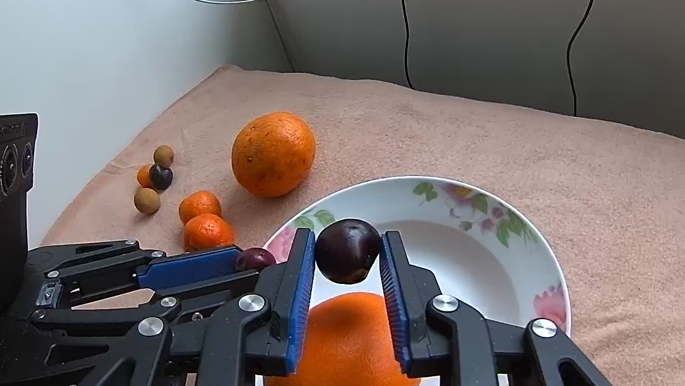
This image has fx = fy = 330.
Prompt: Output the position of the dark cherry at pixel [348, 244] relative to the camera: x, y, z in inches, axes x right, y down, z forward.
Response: (0.1, 1.2, 4.3)

